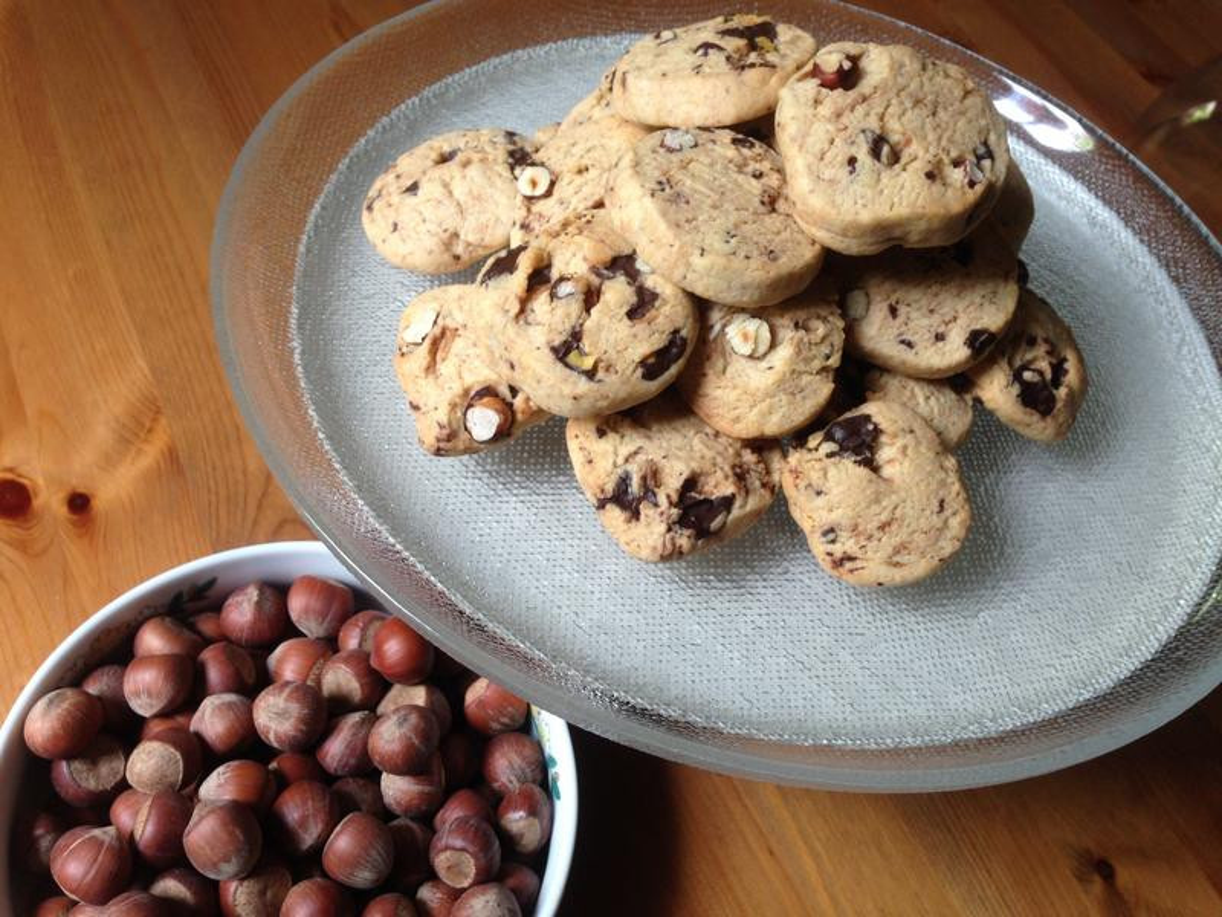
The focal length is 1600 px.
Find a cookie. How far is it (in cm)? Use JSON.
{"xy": [889, 149], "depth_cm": 39.1}
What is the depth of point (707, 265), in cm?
38.8
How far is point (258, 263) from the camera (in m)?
0.47
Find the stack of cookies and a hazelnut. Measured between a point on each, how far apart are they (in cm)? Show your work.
Stack of cookies: at (735, 291), depth: about 39.2 cm
Hazelnut: at (90, 864), depth: about 41.4 cm
Gap across the image: about 22.1 cm
Depth gap = 41.4 - 39.2 = 2.2 cm
Total distance = sqrt(gap across the image^2 + depth gap^2) = sqrt(22.1^2 + 2.2^2) = 22.2 cm
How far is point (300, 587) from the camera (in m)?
0.46
